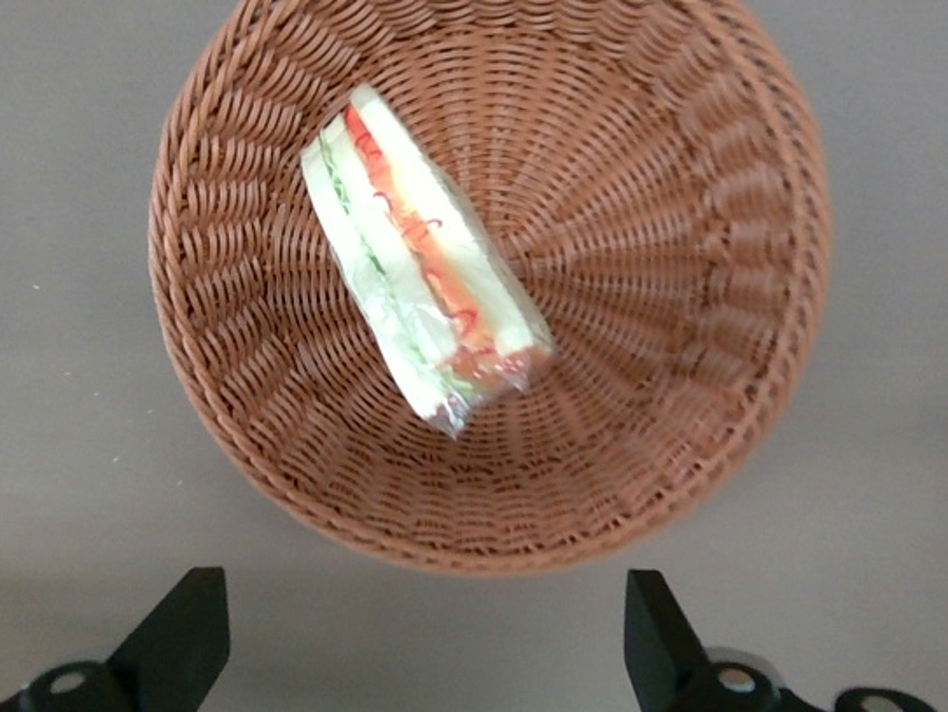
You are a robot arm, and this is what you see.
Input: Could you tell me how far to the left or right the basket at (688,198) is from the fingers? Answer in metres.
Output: Right: 0.112 m
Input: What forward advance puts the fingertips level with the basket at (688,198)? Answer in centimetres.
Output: 18.1 cm
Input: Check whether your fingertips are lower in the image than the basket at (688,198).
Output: Yes
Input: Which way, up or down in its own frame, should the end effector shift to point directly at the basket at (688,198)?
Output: Up
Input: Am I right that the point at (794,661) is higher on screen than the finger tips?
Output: No
